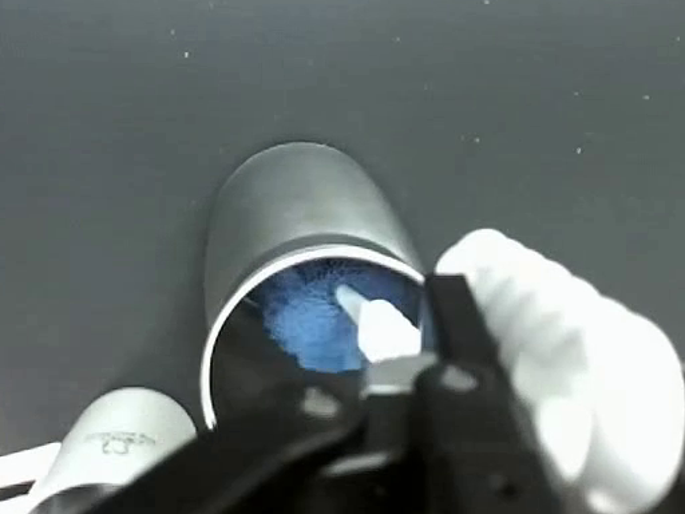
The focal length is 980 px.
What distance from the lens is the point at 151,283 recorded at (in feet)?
1.756

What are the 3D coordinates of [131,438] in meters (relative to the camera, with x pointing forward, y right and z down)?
(0.467, -0.100, 0.086)

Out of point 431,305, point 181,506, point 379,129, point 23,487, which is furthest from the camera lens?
point 379,129

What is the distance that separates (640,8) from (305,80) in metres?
0.183

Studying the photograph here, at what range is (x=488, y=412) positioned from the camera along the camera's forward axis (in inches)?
4.68

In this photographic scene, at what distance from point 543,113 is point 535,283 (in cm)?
39.1

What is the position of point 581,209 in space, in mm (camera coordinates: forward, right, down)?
(548, 133, -27)

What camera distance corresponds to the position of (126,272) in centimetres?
53.2

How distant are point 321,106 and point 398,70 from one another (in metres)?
0.045

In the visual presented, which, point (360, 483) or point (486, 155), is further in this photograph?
point (486, 155)

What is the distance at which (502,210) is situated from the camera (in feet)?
1.783

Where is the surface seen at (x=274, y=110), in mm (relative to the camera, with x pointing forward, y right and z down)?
(518, -36, -78)

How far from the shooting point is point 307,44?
51.1 cm

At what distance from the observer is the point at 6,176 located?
0.514 m

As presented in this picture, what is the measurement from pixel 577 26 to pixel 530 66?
3.2cm

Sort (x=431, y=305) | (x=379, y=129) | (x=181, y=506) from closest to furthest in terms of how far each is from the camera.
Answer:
1. (x=181, y=506)
2. (x=431, y=305)
3. (x=379, y=129)

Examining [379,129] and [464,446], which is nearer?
[464,446]

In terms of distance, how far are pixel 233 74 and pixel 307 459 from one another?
421 millimetres

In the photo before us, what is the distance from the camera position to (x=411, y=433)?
12.6 cm

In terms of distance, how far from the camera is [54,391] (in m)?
0.545

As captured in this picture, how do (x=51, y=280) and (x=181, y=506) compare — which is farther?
(x=51, y=280)

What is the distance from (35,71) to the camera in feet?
1.647
